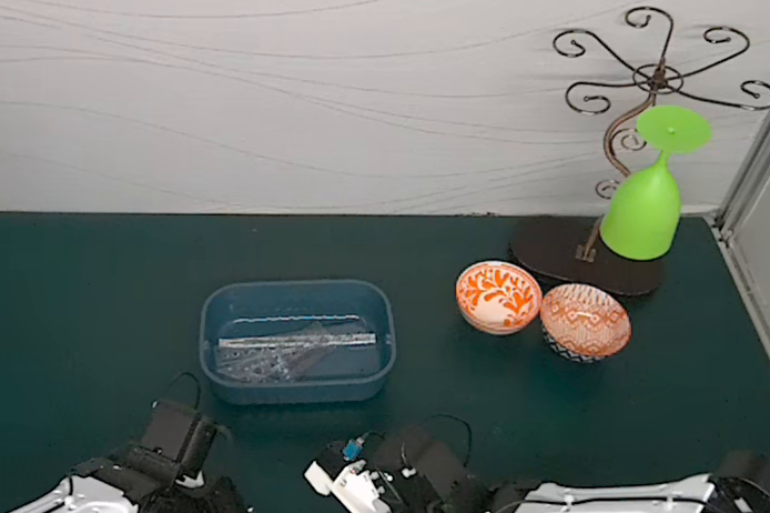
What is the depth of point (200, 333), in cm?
102.3
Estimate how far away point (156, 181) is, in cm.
121.6
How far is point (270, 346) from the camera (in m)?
1.065
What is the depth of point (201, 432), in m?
0.755
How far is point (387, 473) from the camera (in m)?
0.735
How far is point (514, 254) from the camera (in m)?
1.178
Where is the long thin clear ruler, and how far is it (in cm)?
(284, 341), 107.7 cm
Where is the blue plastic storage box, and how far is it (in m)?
(262, 341), 1.080 m
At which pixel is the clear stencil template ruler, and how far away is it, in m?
(277, 359), 1.064 m
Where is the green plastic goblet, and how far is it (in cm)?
(644, 214), 92.8 cm
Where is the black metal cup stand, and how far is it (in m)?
(569, 253), 1.173 m
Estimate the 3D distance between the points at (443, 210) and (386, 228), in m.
0.100
